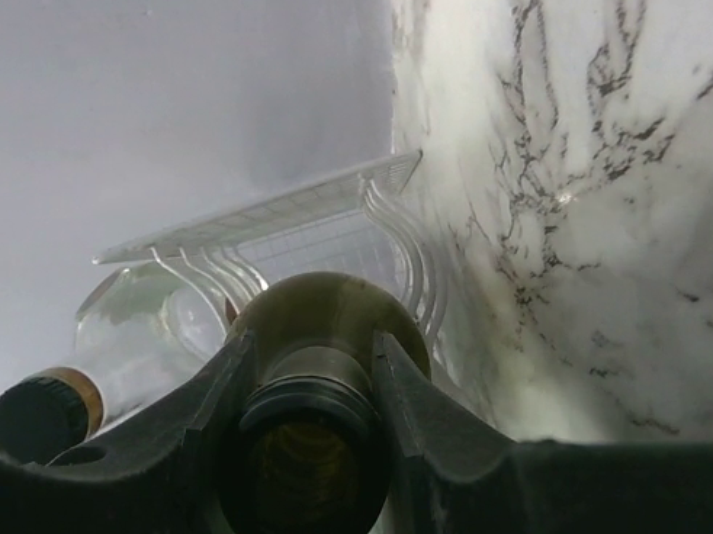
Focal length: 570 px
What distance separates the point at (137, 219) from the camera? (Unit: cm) 41.7
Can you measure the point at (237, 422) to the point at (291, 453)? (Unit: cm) 1.1
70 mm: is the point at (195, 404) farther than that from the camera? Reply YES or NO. YES
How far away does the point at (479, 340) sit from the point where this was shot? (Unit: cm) 23.7
